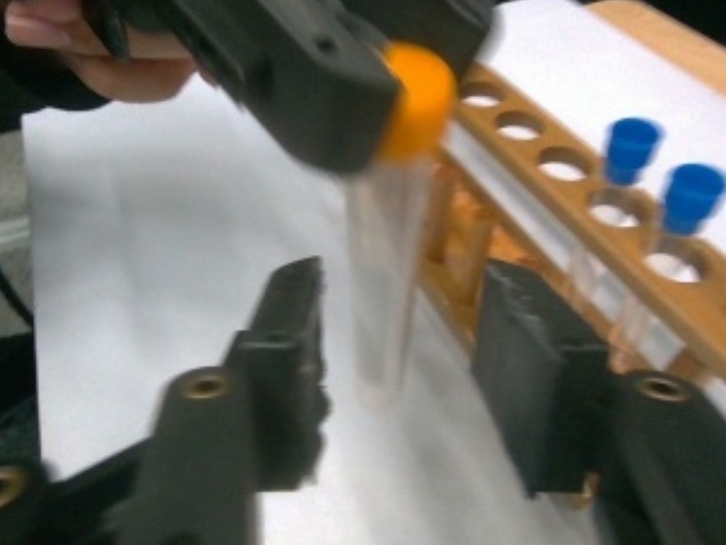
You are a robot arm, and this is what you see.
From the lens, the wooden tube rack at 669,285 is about 0.183 meters away.
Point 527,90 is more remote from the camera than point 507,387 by 0.326 meters.
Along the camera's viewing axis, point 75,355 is 0.262 meters out.
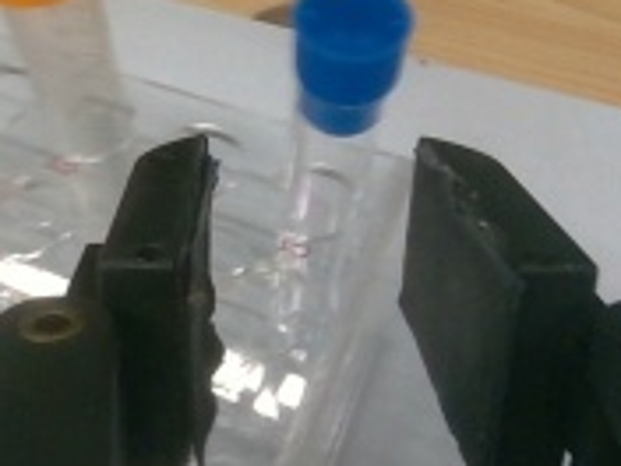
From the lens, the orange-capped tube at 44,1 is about 0.112 meters away.
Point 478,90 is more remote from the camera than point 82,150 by 0.113 meters.
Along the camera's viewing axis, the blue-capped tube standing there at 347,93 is 0.106 meters out.
